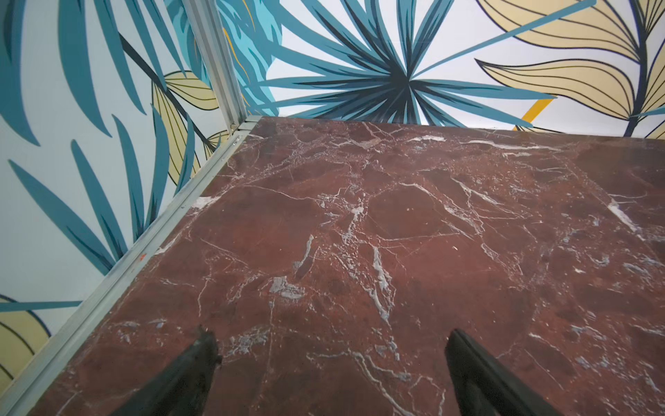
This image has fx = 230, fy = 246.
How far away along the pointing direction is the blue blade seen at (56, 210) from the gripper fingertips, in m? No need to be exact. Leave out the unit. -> 0.13
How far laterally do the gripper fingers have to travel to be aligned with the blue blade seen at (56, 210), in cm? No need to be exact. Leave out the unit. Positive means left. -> 26
